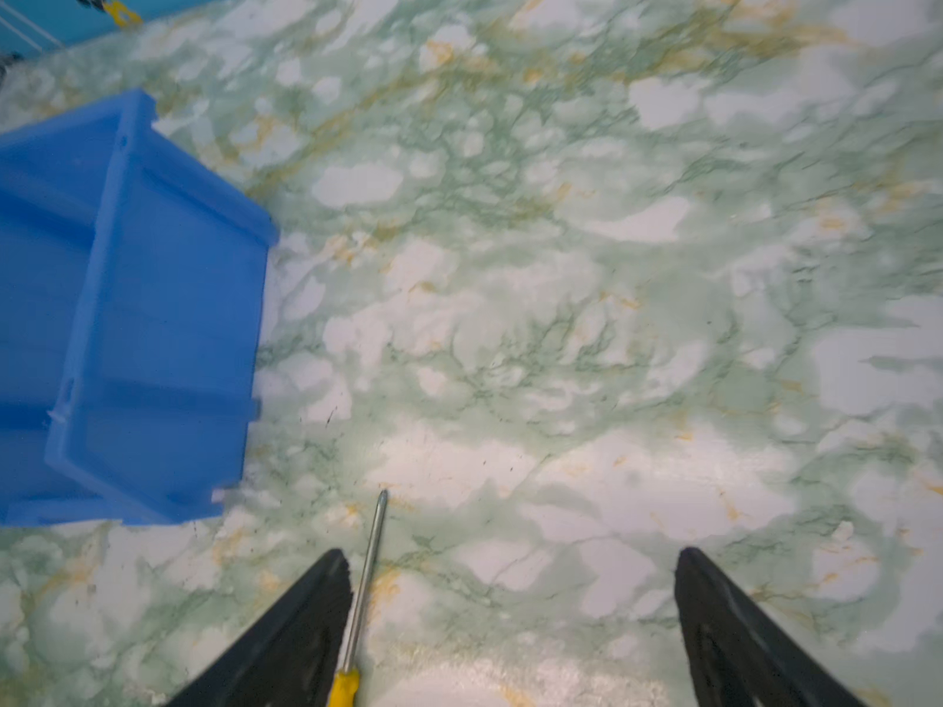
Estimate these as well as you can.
What lateral offset separates the blue bin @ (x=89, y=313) from the gripper's fingertips? Use inches. Answer in a sentence.
=> The TCP must translate sideways to align with the blue bin, by 8.1 inches to the left.
What is the current distance between the fingertips and the screwdriver? Use inches. Answer in a sentence.
=> The separation between the fingertips and the screwdriver measures 8.3 inches.
How much does the wrist need to advance for the fingertips to be even with the blue bin? Use inches. Answer in a sentence.
=> In the pointing direction, the distance still to close between the jaws and the blue bin is 4.9 inches.
